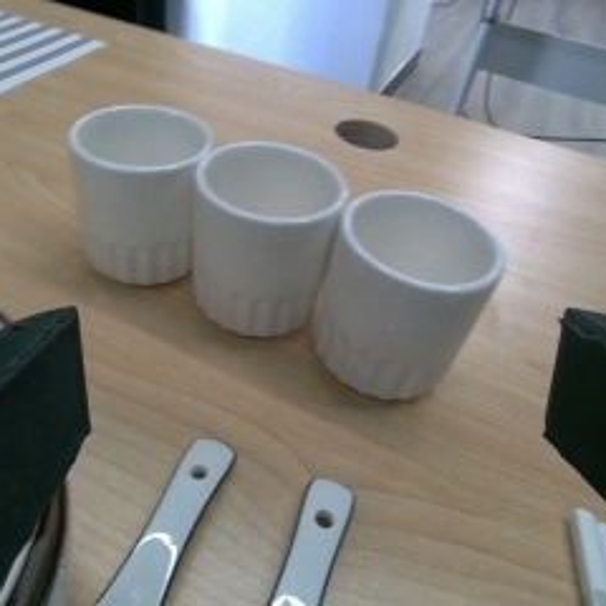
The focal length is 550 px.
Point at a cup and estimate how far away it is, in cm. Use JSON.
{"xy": [417, 258], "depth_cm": 24.3}
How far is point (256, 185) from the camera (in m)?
0.254
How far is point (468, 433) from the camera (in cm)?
23.0
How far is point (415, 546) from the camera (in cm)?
19.2
